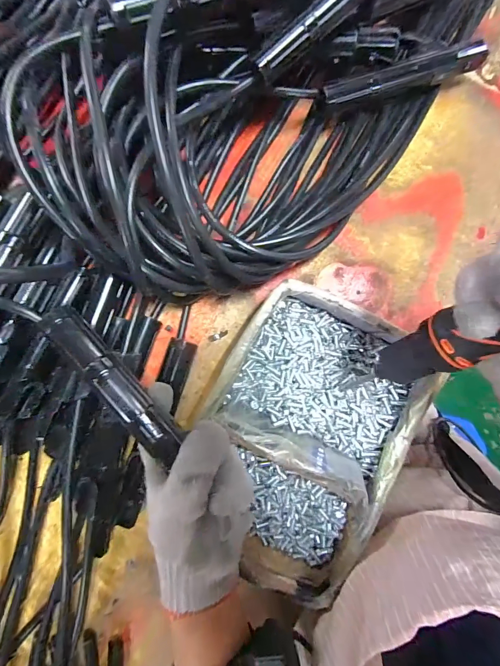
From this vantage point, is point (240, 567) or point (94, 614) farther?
point (94, 614)

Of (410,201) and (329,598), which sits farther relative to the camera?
(410,201)

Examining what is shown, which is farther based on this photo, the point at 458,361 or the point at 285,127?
the point at 285,127

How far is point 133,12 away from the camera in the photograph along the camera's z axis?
0.254 meters

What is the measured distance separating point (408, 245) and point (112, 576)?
1.572 ft

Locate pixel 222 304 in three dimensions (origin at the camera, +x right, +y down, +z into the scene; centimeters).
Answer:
(-3.1, -3.2, 38.0)

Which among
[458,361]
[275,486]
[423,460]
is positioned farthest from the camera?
[423,460]

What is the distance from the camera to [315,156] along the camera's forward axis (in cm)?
39.3

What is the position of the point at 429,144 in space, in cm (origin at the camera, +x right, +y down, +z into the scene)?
(21.1, -22.2, 39.8)

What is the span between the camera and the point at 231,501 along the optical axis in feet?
0.864

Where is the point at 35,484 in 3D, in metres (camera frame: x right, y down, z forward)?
(-0.222, 0.157, 0.350)

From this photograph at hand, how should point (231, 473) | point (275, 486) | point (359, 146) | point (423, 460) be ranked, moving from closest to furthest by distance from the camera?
point (231, 473), point (275, 486), point (359, 146), point (423, 460)

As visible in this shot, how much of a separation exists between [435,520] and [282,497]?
0.134 meters

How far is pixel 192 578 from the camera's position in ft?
0.813

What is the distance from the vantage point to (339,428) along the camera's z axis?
339mm

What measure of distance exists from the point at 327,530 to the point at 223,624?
0.117 m

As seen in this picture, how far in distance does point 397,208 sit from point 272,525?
369 millimetres

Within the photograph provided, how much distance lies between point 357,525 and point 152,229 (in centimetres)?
32.2

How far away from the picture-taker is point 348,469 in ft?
1.046

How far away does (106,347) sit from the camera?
0.334 meters

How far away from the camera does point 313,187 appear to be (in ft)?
1.232

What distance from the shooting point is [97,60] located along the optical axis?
258 mm

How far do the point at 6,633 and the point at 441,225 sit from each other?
620mm
